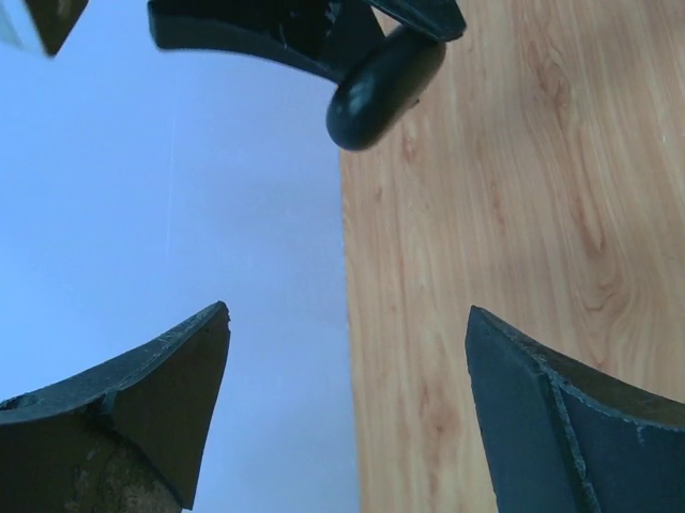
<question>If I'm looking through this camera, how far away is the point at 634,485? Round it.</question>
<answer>Roughly 6 cm from the viewpoint.</answer>
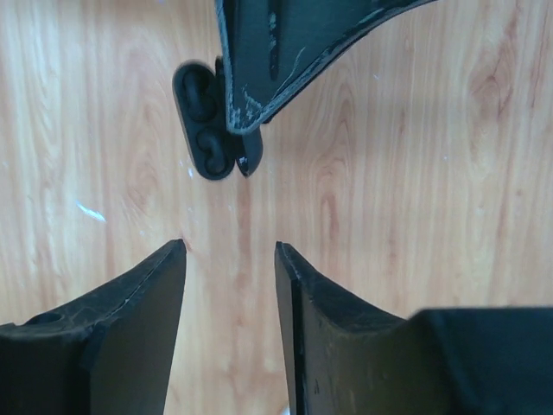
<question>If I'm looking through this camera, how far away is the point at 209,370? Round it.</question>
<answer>Roughly 42 cm from the viewpoint.</answer>
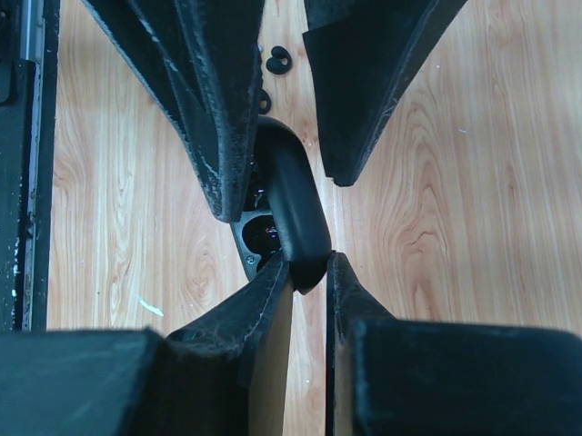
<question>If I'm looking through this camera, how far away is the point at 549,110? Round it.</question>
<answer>Roughly 31 cm from the viewpoint.</answer>
